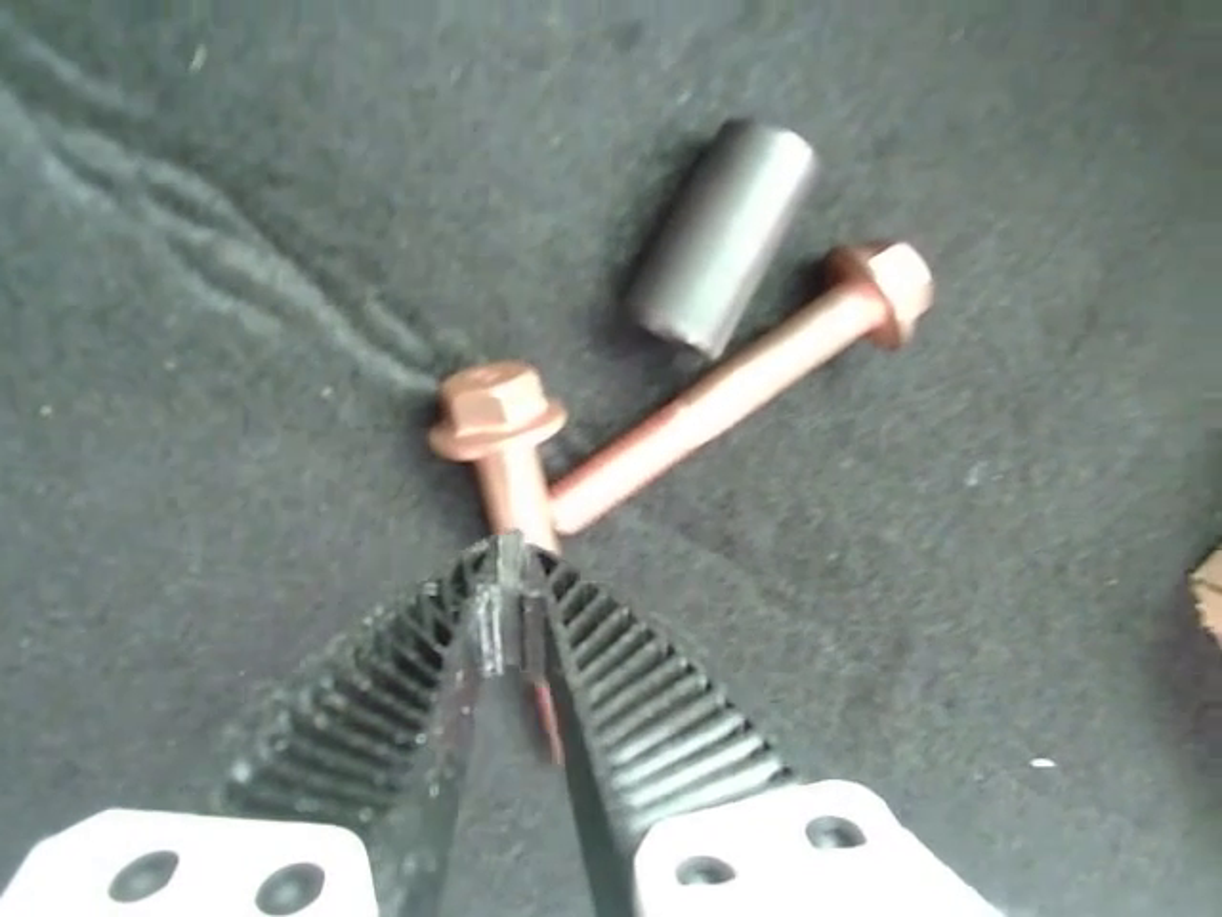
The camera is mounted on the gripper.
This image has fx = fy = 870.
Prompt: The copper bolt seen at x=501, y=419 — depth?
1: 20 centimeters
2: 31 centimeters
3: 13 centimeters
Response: 3

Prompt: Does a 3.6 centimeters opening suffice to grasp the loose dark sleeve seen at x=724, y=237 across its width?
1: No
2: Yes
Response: 2

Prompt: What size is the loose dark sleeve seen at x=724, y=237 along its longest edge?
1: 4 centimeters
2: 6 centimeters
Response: 1

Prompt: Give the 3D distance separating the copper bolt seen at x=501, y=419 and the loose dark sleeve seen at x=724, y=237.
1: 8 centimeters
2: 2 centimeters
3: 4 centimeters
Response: 3

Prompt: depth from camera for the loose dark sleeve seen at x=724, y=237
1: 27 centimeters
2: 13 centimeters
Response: 2

